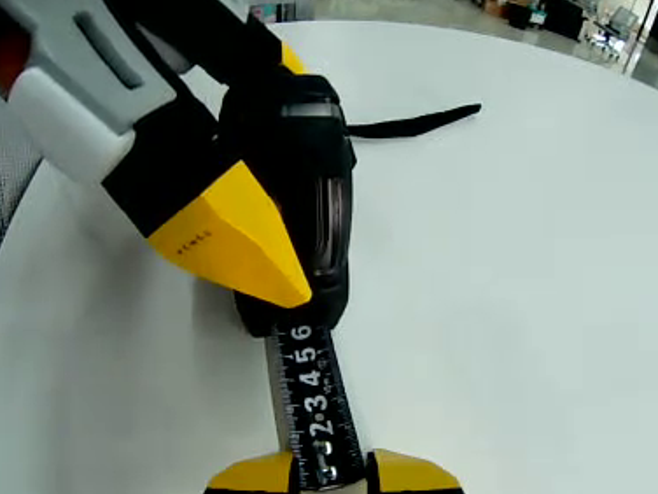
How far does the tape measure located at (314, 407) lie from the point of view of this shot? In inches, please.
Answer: Looks like 5.0 in.
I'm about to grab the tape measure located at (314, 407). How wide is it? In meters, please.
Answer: Around 0.025 m, I'd say.
